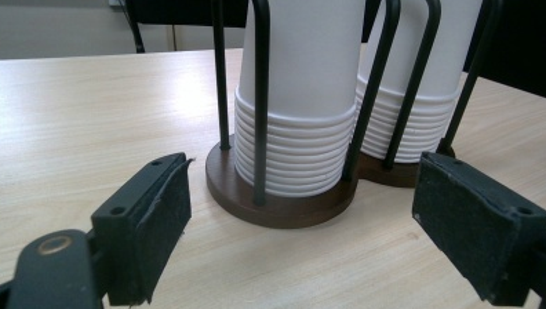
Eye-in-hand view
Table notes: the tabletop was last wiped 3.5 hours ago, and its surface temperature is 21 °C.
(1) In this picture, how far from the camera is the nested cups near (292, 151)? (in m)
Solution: 0.167
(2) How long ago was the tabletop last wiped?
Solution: The tabletop was last wiped 3.5 hours ago.
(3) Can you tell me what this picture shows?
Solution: Two stacks of white cups stand in holders with dark round bases and black rods on a light wooden table, with black gripper fingers on either side.
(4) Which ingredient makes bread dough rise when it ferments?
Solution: Yeast
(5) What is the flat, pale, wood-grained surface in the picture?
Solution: A tabletop
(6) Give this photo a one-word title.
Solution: Cups
